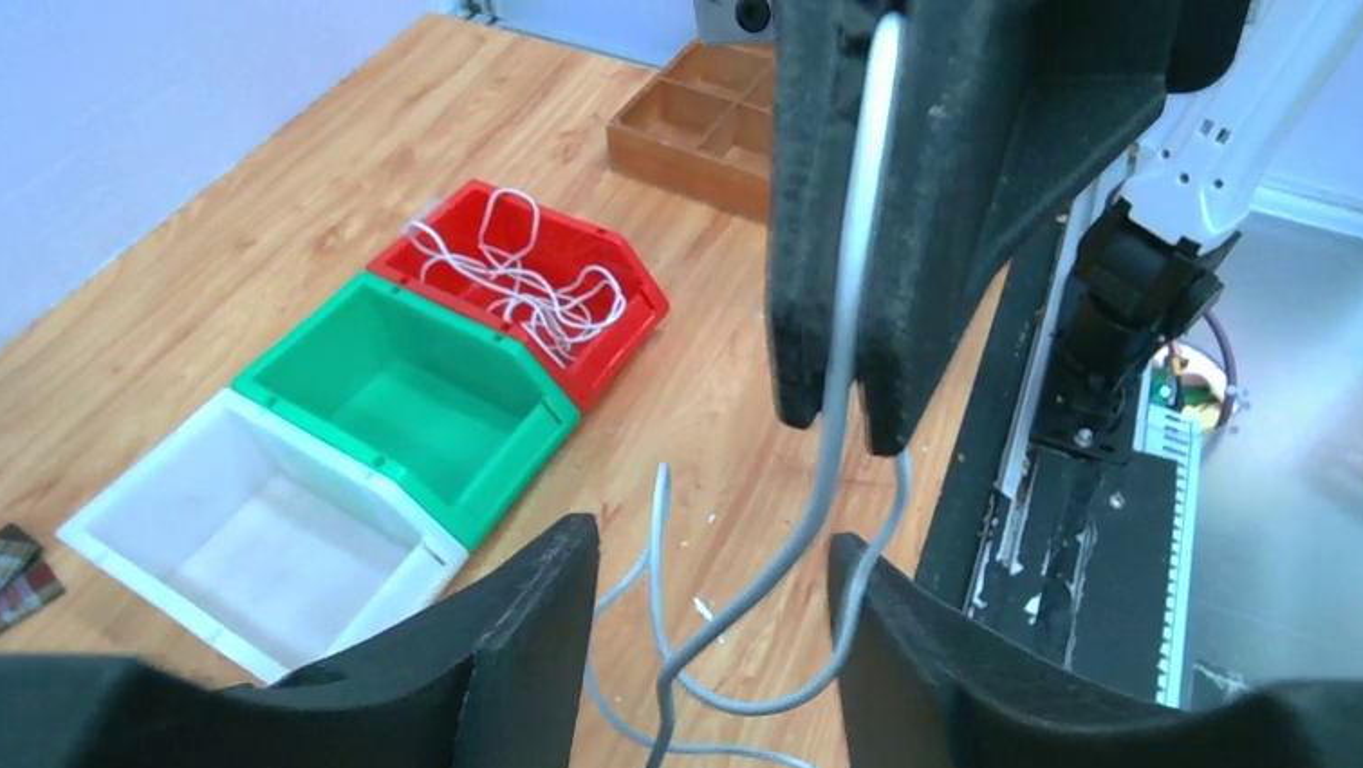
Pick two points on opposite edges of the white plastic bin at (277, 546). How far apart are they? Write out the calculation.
Actual size ≈ 12.0 cm
Edge pixels: (198, 637), (329, 448)
Apparent size = √((329 - 198)² + (637 - 448)²) = 230 px
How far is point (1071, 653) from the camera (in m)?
0.476
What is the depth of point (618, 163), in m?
0.727
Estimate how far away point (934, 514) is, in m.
0.540
